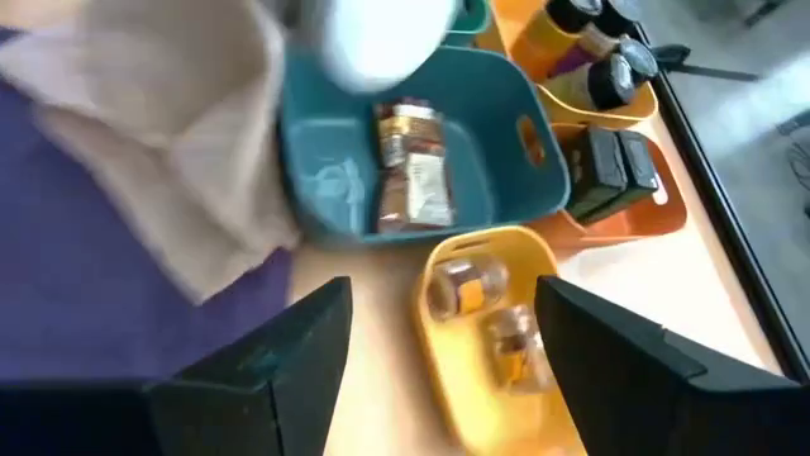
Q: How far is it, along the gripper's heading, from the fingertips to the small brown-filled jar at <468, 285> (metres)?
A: 0.169 metres
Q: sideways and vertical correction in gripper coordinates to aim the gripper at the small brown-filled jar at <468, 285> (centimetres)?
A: right 3.6 centimetres / down 8.7 centimetres
